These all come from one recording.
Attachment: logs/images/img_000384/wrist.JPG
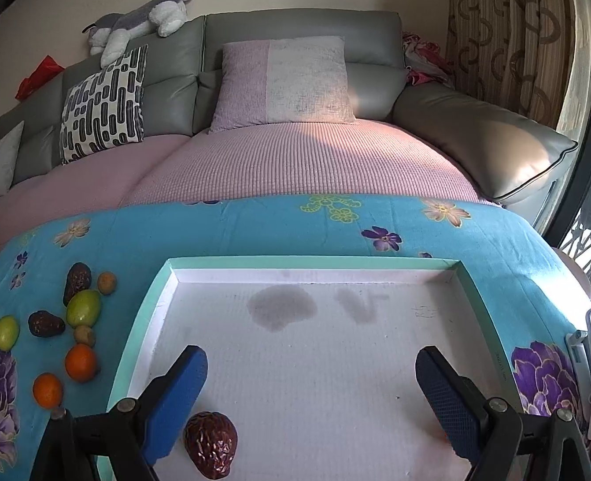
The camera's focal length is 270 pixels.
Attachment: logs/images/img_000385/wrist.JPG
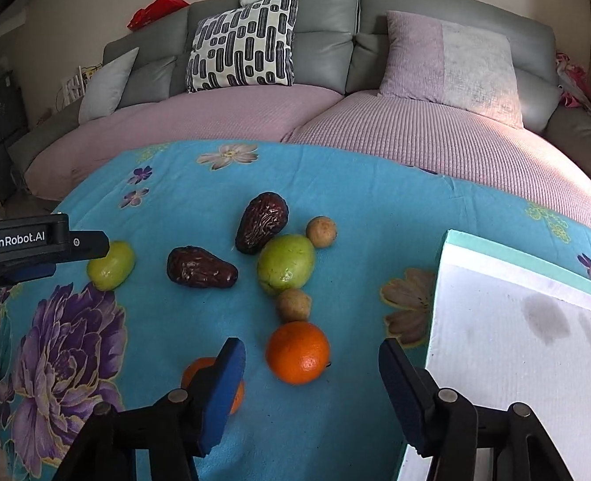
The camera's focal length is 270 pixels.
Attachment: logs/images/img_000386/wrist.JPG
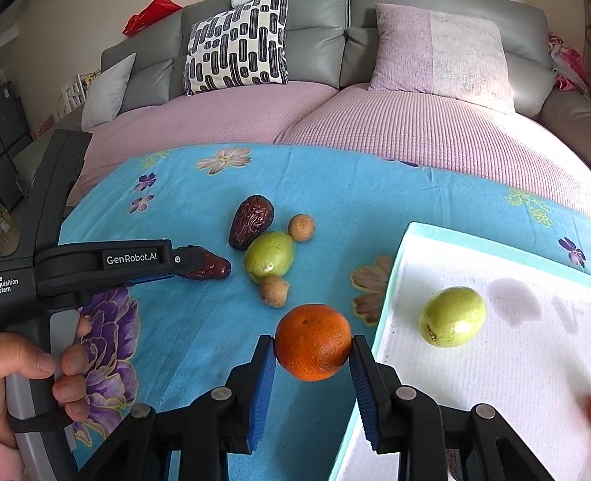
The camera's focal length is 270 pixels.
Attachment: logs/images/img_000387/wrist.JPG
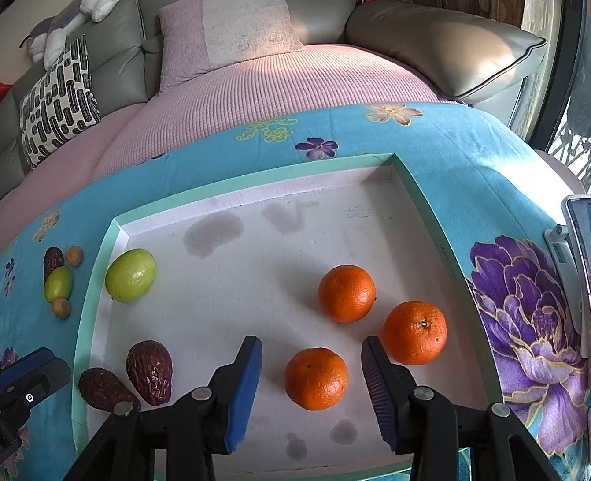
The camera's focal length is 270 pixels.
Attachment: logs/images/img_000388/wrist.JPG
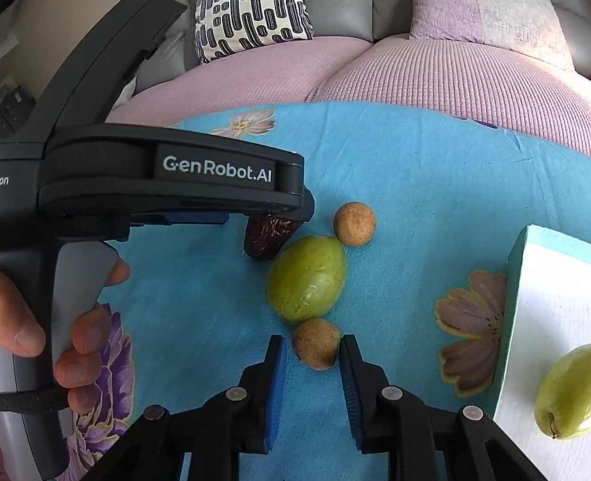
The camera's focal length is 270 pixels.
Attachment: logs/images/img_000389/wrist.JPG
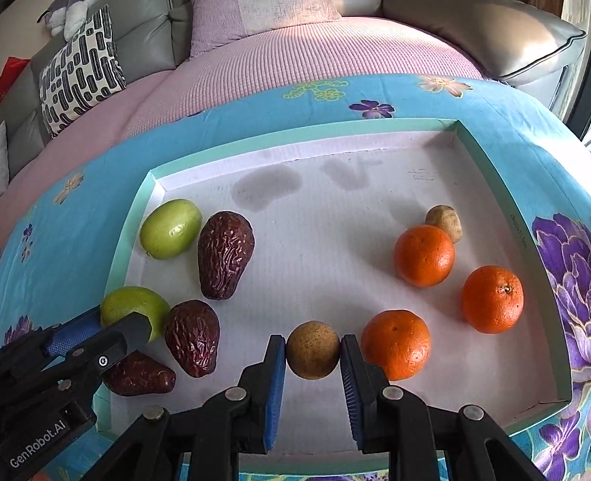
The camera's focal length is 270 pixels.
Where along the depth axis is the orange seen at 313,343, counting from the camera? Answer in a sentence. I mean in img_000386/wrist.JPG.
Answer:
The photo places the orange seen at 313,343 at a depth of 100 mm.
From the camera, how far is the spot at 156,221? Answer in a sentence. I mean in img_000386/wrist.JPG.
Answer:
The spot at 156,221 sits 310 mm from the camera.
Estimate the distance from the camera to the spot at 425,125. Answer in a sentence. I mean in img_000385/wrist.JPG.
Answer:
Measured from the camera, the spot at 425,125 is 418 mm away.
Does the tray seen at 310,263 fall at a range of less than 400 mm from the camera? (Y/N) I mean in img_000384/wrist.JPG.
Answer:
Y
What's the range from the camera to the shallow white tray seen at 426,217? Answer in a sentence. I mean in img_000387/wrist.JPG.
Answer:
The shallow white tray seen at 426,217 appears at a camera distance of 190 mm.
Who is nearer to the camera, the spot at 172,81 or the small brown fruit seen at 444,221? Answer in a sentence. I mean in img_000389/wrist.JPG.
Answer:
Depth-wise, of the spot at 172,81 and the small brown fruit seen at 444,221, the nearer is the small brown fruit seen at 444,221.
